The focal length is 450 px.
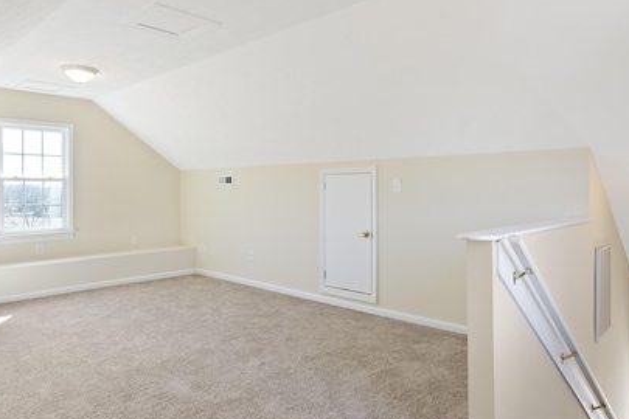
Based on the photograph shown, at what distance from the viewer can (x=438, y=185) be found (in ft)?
14.1

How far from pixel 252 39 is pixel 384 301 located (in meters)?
2.88

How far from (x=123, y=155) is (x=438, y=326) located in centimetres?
500

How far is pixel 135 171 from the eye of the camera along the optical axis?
677 centimetres

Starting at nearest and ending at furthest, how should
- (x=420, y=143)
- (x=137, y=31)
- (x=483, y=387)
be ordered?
1. (x=483, y=387)
2. (x=137, y=31)
3. (x=420, y=143)

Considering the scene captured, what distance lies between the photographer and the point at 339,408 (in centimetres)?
275

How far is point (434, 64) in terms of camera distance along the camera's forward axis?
3.28 m

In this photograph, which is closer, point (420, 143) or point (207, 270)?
point (420, 143)

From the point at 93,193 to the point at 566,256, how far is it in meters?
5.85

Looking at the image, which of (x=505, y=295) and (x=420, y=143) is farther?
(x=420, y=143)

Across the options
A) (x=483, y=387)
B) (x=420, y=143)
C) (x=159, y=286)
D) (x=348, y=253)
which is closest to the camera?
(x=483, y=387)

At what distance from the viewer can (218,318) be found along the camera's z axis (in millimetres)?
4627

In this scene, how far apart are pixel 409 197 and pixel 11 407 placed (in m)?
3.57

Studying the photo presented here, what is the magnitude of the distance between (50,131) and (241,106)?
2.95 metres

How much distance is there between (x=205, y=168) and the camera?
22.4 feet

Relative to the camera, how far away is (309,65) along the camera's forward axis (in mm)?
3788

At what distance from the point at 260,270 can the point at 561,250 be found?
390 centimetres

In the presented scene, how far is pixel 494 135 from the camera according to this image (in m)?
3.75

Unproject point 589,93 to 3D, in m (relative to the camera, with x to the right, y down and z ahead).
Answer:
(1.78, -0.75, 2.96)

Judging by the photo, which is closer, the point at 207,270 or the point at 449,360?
the point at 449,360

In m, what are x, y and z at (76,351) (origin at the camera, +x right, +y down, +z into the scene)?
(-1.96, 1.17, 3.69)

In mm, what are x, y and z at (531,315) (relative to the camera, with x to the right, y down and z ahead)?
(1253, 613, 2652)

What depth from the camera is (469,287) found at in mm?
2303
